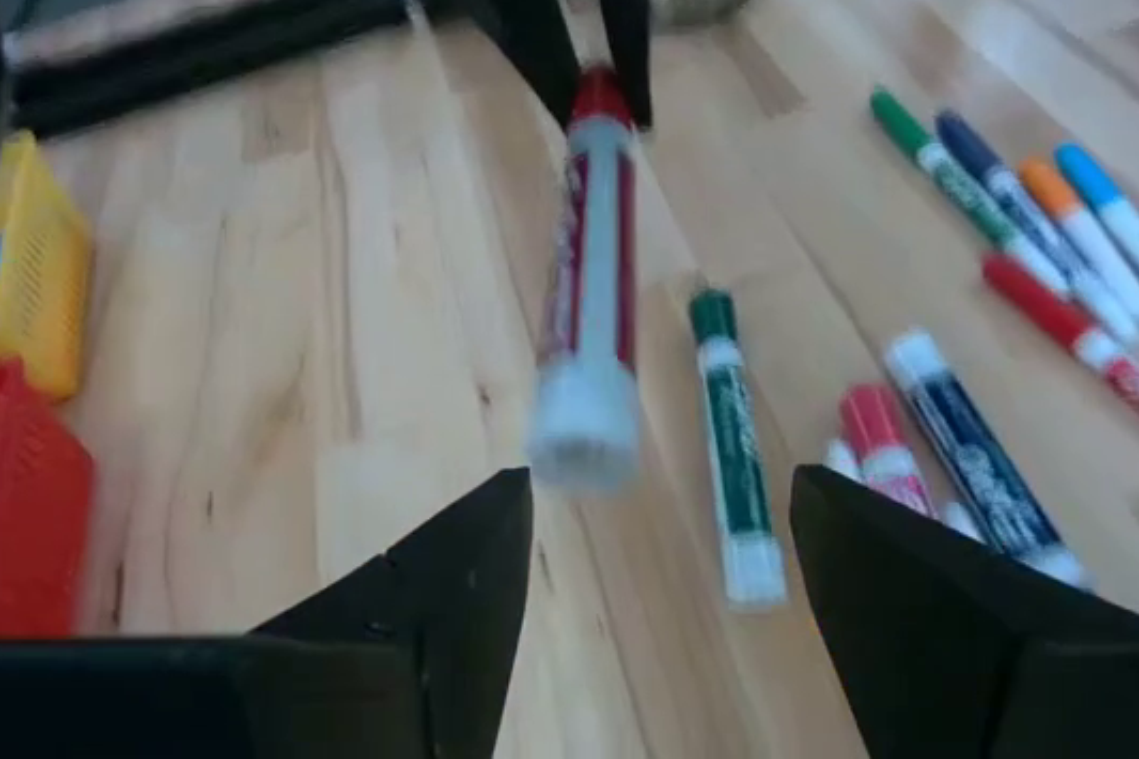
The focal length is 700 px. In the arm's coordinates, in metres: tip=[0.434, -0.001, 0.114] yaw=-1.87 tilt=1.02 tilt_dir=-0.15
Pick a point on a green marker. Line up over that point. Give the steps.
Green marker: at (755, 569)
Where the gripper would land: (742, 689)
Error right in the picture ≈ 0.009 m
Error up in the picture ≈ 0.029 m
Picture right, in the arm's axes = (cos(yaw), sin(yaw)) = (cos(-1.87), sin(-1.87)) = (-0.295, -0.956)
Picture up, in the arm's axes = (-sin(yaw), cos(yaw)) = (0.956, -0.295)
Move = error right * picture right + error up * picture up = 0.009 * (-0.295, -0.956) + 0.029 * (0.956, -0.295) = (0.025, -0.017) m
Goal = tip + move = (0.434, -0.001) + (0.025, -0.017) = (0.459, -0.018) m
Distance to move = sqrt(0.025^2 + (-0.017)^2) = 0.030 m
Lined up before the move (within 0.02 m)? 0.030 >= 0.02, so no
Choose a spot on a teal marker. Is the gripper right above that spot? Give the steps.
Teal marker: at (915, 142)
Where the gripper would land: (742, 689)
Error right in the picture ≈ 0.104 m
Error up in the picture ≈ 0.218 m
Picture right, in the arm's axes = (cos(yaw), sin(yaw)) = (cos(-1.87), sin(-1.87)) = (-0.295, -0.956)
Picture up, in the arm's axes = (-sin(yaw), cos(yaw)) = (0.956, -0.295)
Move = error right * picture right + error up * picture up = 0.104 * (-0.295, -0.956) + 0.218 * (0.956, -0.295) = (0.178, -0.164) m
Goal = tip + move = (0.434, -0.001) + (0.178, -0.164) = (0.612, -0.165) m
Distance to move = sqrt(0.178^2 + (-0.164)^2) = 0.242 m
Lined up (within 0.02 m)? 0.242 >= 0.02, so no
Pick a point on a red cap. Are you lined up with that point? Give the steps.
Red cap: at (1054, 313)
Where the gripper would land: (742, 689)
Error right in the picture ≈ 0.126 m
Error up in the picture ≈ 0.117 m
Picture right, in the arm's axes = (cos(yaw), sin(yaw)) = (cos(-1.87), sin(-1.87)) = (-0.295, -0.956)
Picture up, in the arm's axes = (-sin(yaw), cos(yaw)) = (0.956, -0.295)
Move = error right * picture right + error up * picture up = 0.126 * (-0.295, -0.956) + 0.117 * (0.956, -0.295) = (0.075, -0.155) m
Goal = tip + move = (0.434, -0.001) + (0.075, -0.155) = (0.509, -0.156) m
Distance to move = sqrt(0.075^2 + (-0.155)^2) = 0.172 m
Lined up (within 0.02 m)? 0.172 >= 0.02, so no
